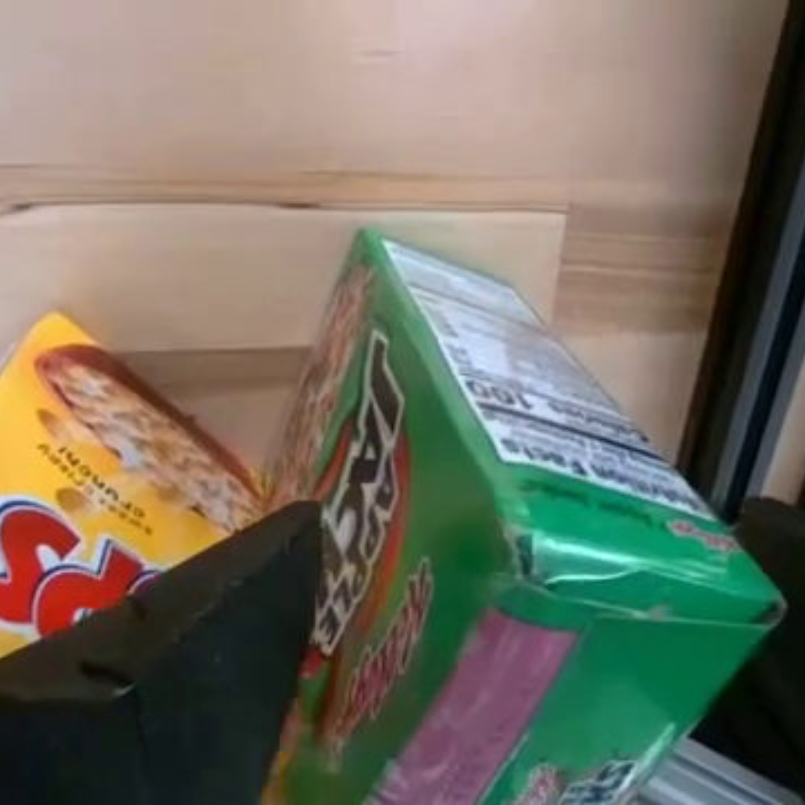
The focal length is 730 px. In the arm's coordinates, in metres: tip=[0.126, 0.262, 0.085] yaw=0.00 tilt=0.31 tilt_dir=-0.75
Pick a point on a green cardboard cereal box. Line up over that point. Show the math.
Green cardboard cereal box: at (544, 611)
Where the gripper would land: (543, 525)
Gap right in the picture ~ -0.010 m
Gap up in the picture ~ 0.015 m (measured in the arm's xy plane; from this camera angle, the point appears below the landing spot)
Picture right, in the arm's axes = (cos(yaw), sin(yaw)) = (cos(0.00), sin(0.00)) = (1.000, 0.000)
Picture up, in the arm's axes = (-sin(yaw), cos(yaw)) = (0.000, 1.000)
Move = gap right * picture right + gap up * picture up = -0.010 * (1.000, 0.000) + 0.015 * (0.000, 1.000) = (-0.010, 0.015) m
Goal = tip + move = (0.126, 0.262) + (-0.010, 0.015) = (0.116, 0.277) m
Distance to move = sqrt((-0.010)**2 + 0.015**2) = 0.018 m
Lined up to begin with (within 0.02 m)? 0.018 < 0.02, so yes
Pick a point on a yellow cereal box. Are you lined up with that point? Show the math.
Yellow cereal box: at (59, 488)
Where the gripper would land: (543, 525)
Gap right in the picture ~ -0.077 m
Gap up in the picture ~ -0.007 m (measured in the arm's xy plane; from this camera angle, the point appears above the landing spot)
Picture right, in the arm's axes = (cos(yaw), sin(yaw)) = (cos(0.00), sin(0.00)) = (1.000, 0.000)
Picture up, in the arm's axes = (-sin(yaw), cos(yaw)) = (0.000, 1.000)
Move = gap right * picture right + gap up * picture up = -0.077 * (1.000, 0.000) + (-0.007) * (0.000, 1.000) = (-0.077, -0.007) m
Goal = tip + move = (0.126, 0.262) + (-0.077, -0.007) = (0.049, 0.255) m
Distance to move = sqrt((-0.077)**2 + (-0.007)**2) = 0.077 m
Lined up (within 0.02 m)? 0.077 >= 0.02, so no
